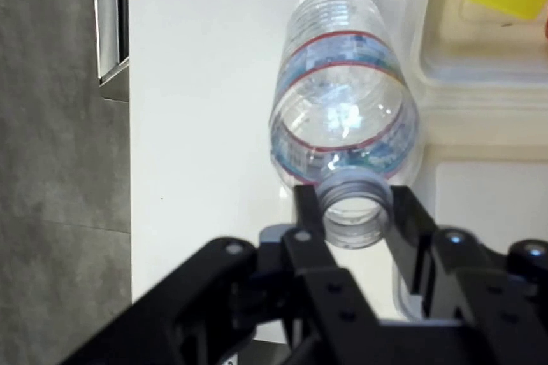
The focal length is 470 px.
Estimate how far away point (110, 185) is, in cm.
147.8
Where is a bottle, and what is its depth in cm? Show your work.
Position in the image: (345, 123)
Edges: (271, 146), (409, 92)
Apparent size = √((409 - 271)² + (146 - 92)²) = 148 px
Actual size ≈ 5.8 cm
Distance from the camera = focal length × actual size / apparent size = 470 × 5.8 / 148 = 18.4 cm
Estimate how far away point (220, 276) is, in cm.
10.9
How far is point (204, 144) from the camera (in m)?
0.370
